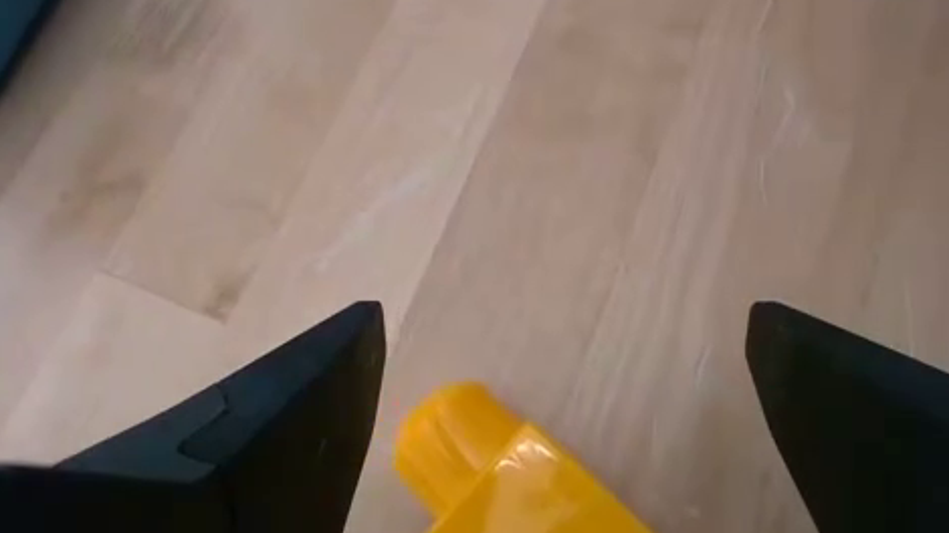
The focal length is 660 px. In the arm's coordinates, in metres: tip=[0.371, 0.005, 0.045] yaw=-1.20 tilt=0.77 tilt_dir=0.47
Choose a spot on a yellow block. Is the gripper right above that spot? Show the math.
Yellow block: pixel (528, 503)
Going straight down, the gripper lands at: (567, 394)
Error right in the image ≈ -0.008 m
Error up in the image ≈ -0.025 m
Image right, in the arm's axes = (cos(yaw), sin(yaw)) = (cos(-1.20), sin(-1.20)) = (0.362, -0.932)
Image up, in the arm's axes = (-sin(yaw), cos(yaw)) = (0.932, 0.362)
Move = error right × image right + error up × image up = -0.008 × (0.362, -0.932) + (-0.025) × (0.932, 0.362) = (-0.026, -0.002) m
Goal = tip + move = (0.371, 0.005) + (-0.026, -0.002) = (0.345, 0.003) m
Distance to move = √((-0.026)² + (-0.002)²) = 0.026 m
Lined up (within 0.02 m)? 0.026 ≥ 0.02, so no
